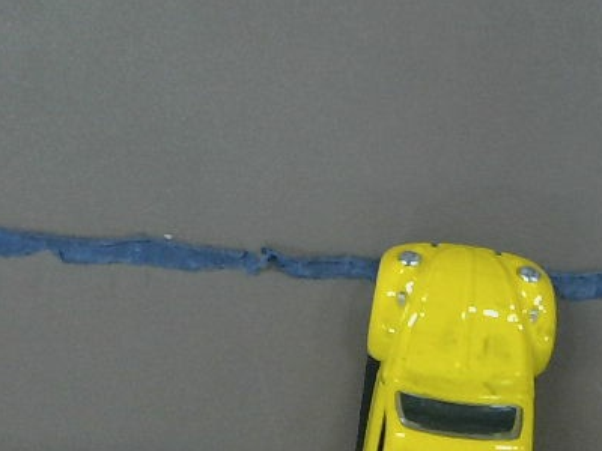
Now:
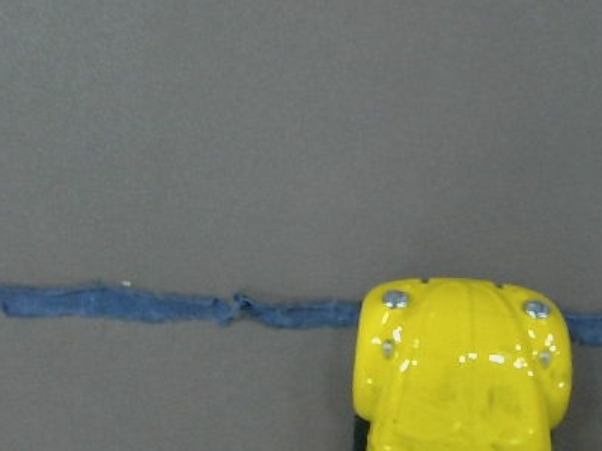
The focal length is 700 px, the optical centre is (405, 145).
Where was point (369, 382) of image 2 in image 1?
[383, 327]
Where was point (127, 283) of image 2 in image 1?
[168, 236]
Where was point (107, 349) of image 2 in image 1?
[150, 293]
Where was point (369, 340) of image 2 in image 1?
[385, 291]
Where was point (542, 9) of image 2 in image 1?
[537, 6]
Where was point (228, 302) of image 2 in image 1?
[256, 255]
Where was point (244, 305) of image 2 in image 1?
[271, 258]
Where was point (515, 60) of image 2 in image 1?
[512, 50]
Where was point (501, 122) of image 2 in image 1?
[498, 104]
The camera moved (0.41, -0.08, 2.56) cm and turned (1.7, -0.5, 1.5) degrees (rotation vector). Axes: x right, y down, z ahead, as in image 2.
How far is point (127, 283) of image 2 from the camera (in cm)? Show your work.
In image 1: (168, 236)
Lens distortion: small
Without the rotation = (168, 236) rotated by (-1.7, 0.5, -1.5) degrees = (176, 263)
Disparity in x = 176 - 127 = 49 px
Pixels from centre = 176 - 405 = -229 px
Depth = (focal length · move right - pixels from centre · move ahead) / disparity = (700 · 0.41 - (-229) · 2.56) / 49 = (287 - (-586.24)) / 49 = 873.24 / 49 = 17.8 cm
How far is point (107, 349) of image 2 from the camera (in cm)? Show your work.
In image 1: (150, 293)
Lens distortion: small
Without the rotation = (150, 293) rotated by (-1.7, 0.5, -1.5) degrees = (159, 321)
Disparity in x = 159 - 107 = 52 px
Pixels from centre = 159 - 405 = -246 px
Depth = (focal length · move right - pixels from centre · move ahead) / disparity = (700 · 0.41 - (-246) · 2.56) / 52 = (287 - (-629.76)) / 52 = 916.76 / 52 = 17.6 cm
